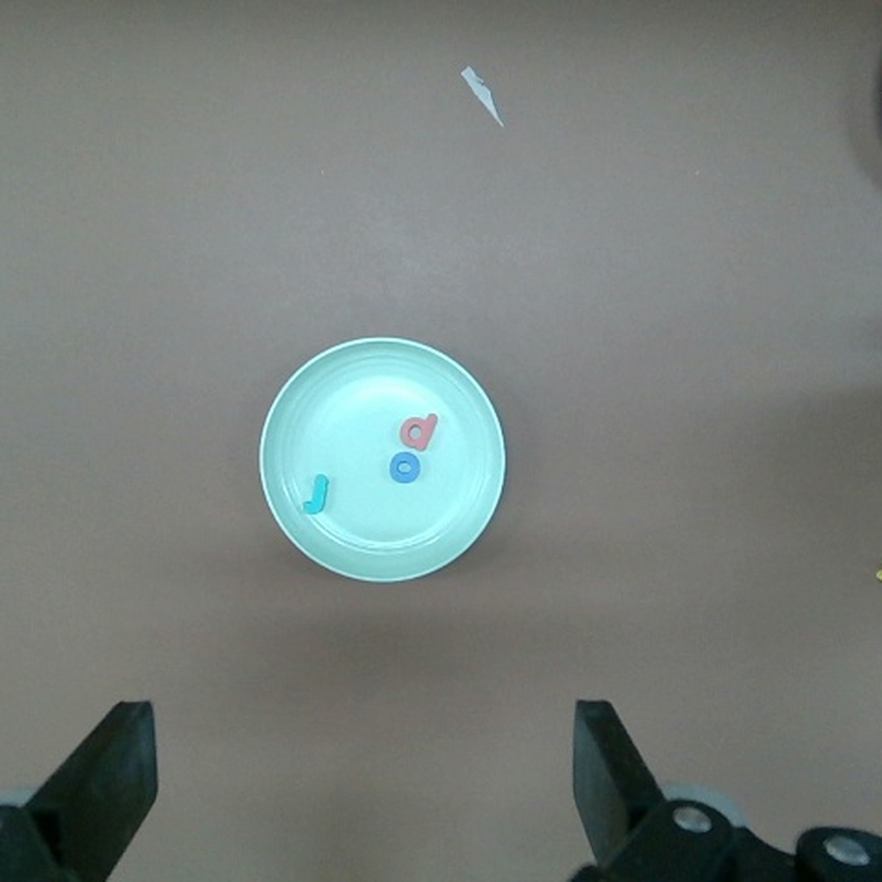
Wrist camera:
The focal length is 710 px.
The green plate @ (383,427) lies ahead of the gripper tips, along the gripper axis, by 43.0 centimeters.
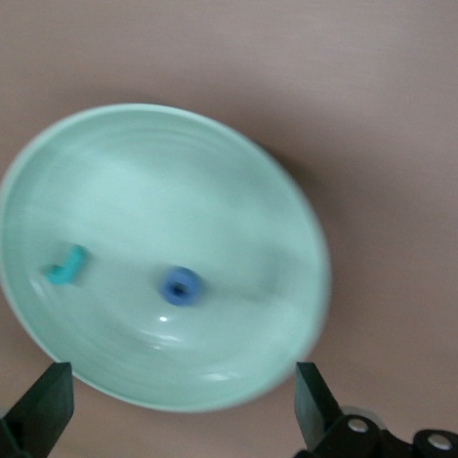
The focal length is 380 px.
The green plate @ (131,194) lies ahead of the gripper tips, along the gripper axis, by 6.6 centimeters.
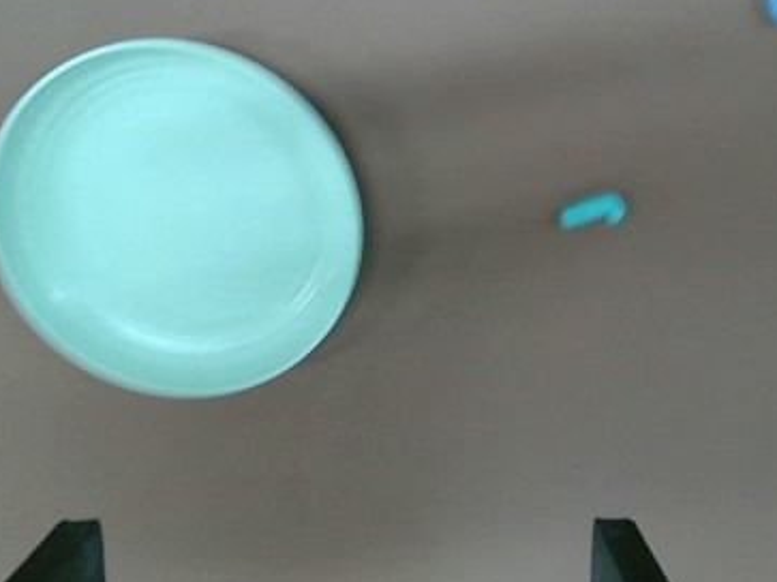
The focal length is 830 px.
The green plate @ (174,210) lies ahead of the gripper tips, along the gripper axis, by 29.3 centimeters.
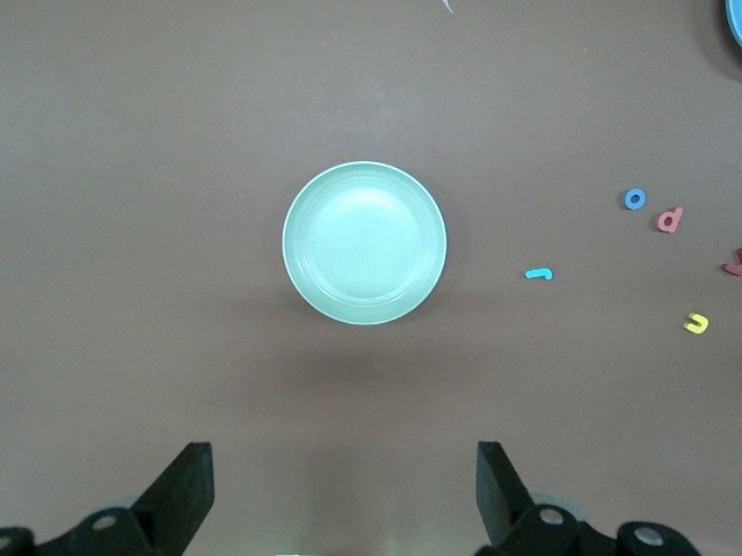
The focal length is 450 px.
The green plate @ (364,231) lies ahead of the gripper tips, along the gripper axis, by 40.1 centimeters.
